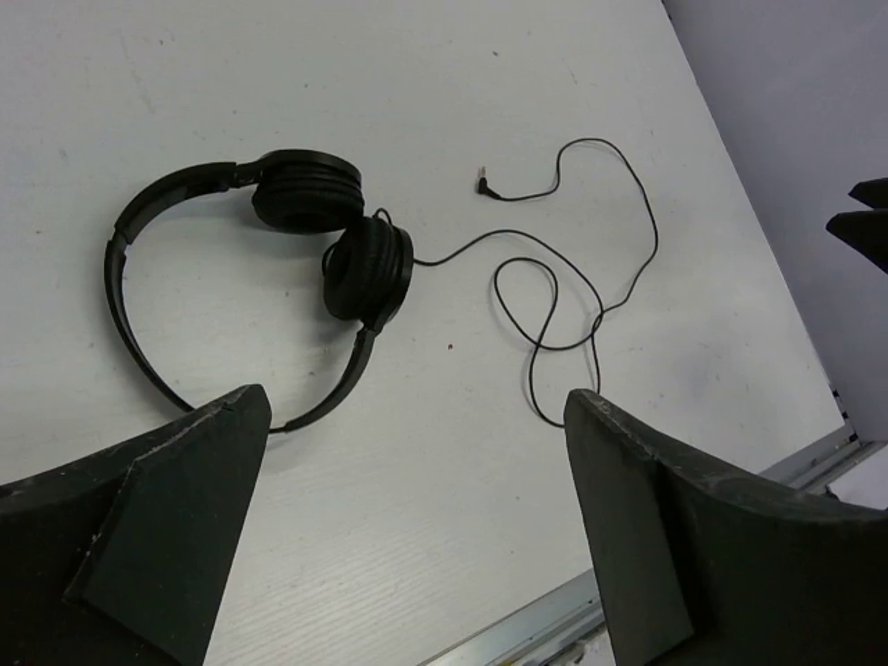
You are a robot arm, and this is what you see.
Should someone who says the headphones appears left of the gripper in the wrist camera view be corrected?
=> No
Were the headphones dragged directly toward the gripper, would it drift left or right in this view?
=> Right
